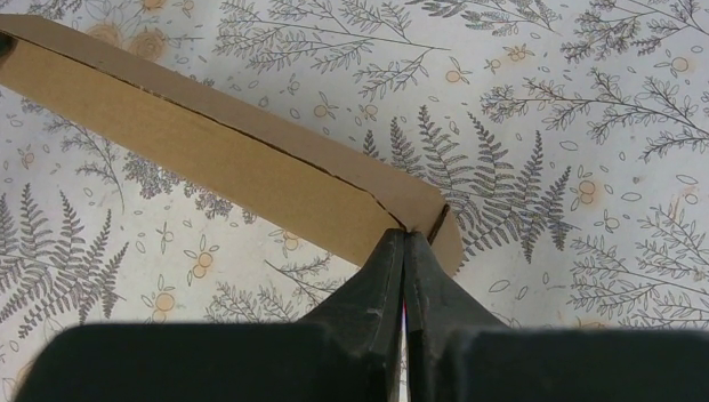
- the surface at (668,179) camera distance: 10.2 inches
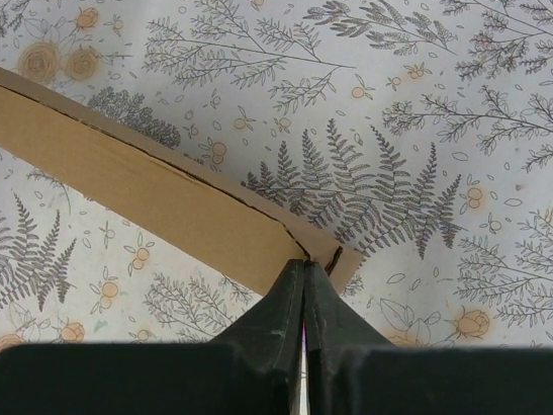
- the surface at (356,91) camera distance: 12.1 inches
